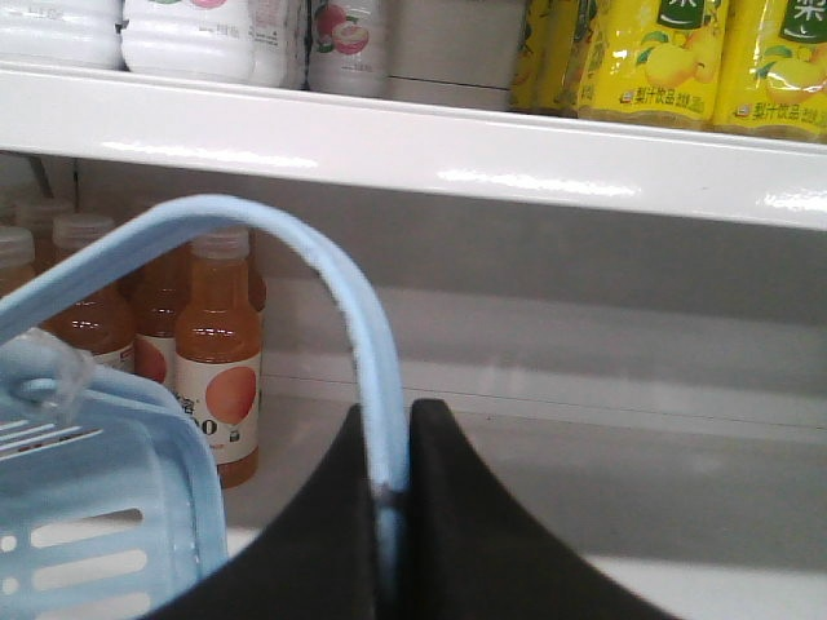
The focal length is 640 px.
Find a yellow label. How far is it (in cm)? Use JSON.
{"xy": [653, 61], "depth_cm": 33.0}
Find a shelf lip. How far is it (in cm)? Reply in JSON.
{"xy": [70, 113], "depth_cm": 23.1}
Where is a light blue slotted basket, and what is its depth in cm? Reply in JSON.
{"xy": [142, 472], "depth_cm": 22.1}
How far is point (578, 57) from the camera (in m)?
0.390
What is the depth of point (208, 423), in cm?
48.1
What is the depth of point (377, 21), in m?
0.485
